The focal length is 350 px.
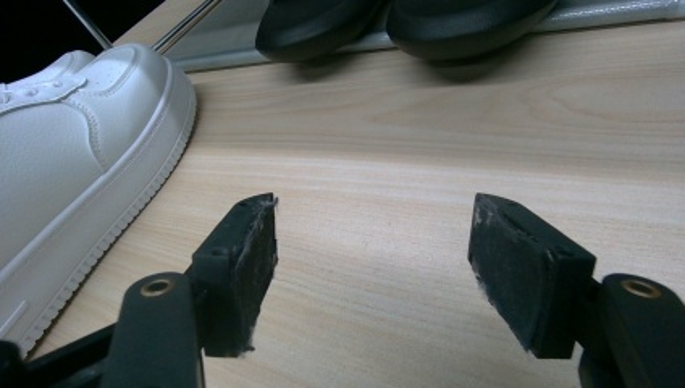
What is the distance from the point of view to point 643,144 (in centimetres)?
13.3

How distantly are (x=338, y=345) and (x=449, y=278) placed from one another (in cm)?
4.6

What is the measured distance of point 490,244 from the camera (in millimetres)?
87

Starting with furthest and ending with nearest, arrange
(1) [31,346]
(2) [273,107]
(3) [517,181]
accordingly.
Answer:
1. (2) [273,107]
2. (1) [31,346]
3. (3) [517,181]

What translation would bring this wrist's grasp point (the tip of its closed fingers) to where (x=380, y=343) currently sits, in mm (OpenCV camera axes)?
(4, 45, 8)

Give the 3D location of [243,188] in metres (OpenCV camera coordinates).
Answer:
(-0.056, -0.003, 0.200)

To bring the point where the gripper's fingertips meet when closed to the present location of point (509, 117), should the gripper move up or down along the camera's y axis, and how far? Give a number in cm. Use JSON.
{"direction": "up", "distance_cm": 4.2}

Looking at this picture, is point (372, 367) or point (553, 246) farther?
point (372, 367)

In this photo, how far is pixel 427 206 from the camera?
0.149 meters

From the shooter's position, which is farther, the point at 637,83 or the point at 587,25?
the point at 587,25

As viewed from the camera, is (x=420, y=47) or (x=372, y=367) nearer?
(x=372, y=367)

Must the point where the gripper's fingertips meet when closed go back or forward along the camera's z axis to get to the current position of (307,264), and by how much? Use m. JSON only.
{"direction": "forward", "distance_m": 0.039}

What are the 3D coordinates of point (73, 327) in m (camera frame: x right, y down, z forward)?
(-0.135, 0.067, 0.176)

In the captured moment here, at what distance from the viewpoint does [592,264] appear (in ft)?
0.209

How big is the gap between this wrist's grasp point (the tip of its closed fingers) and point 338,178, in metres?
0.068

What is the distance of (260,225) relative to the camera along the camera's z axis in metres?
0.087

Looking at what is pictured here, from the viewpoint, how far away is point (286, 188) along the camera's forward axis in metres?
0.187

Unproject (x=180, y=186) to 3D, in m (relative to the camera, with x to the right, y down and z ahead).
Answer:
(-0.103, -0.004, 0.222)

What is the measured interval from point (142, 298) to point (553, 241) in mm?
78

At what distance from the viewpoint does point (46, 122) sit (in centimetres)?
18.6

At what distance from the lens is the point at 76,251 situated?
18.7cm

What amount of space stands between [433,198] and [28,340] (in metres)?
0.202

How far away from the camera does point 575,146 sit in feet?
0.467

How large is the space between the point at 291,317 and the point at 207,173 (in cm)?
12.2

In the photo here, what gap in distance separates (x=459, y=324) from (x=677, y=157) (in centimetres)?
10.0

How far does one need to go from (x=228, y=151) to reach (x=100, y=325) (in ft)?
0.386

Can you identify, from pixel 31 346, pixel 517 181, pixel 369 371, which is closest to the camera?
pixel 369 371
